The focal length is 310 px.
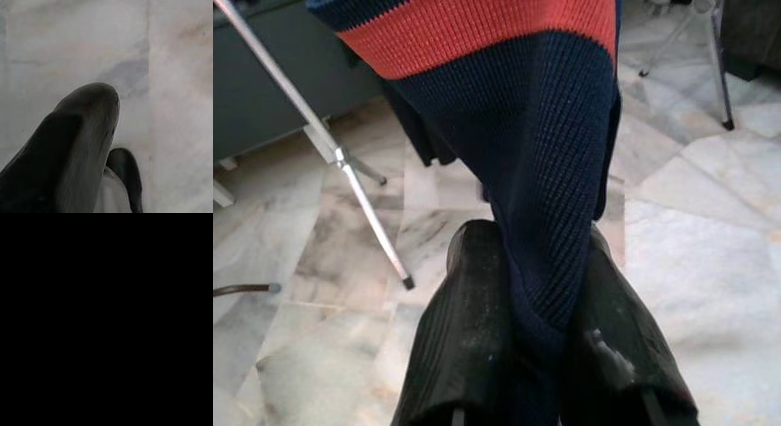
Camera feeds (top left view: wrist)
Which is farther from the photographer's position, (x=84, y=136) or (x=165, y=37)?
(x=165, y=37)

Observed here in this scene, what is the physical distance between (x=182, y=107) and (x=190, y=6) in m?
0.21

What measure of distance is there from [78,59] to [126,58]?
10.1 centimetres

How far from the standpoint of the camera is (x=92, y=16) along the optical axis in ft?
2.13

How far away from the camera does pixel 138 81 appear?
0.62m

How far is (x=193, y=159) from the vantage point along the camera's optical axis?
60.1cm

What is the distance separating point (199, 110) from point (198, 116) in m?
0.01

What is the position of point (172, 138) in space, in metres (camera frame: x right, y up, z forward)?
(0.133, -0.065, 0.613)

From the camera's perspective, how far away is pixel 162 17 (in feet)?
2.01

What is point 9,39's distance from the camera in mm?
692

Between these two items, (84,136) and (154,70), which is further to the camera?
(154,70)

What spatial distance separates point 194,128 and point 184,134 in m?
0.02

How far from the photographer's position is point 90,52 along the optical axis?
649 mm

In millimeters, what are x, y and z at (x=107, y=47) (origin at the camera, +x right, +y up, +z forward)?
(3, 121, 641)

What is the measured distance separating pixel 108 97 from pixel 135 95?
533 mm

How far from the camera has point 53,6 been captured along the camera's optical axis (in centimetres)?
66.9

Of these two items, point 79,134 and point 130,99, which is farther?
point 130,99

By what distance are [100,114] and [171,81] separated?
543 mm

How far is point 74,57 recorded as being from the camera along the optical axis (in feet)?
2.16

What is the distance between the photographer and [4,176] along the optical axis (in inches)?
2.66

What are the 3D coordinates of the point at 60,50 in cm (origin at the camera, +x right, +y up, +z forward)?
(-9.4, 11.6, 66.6)
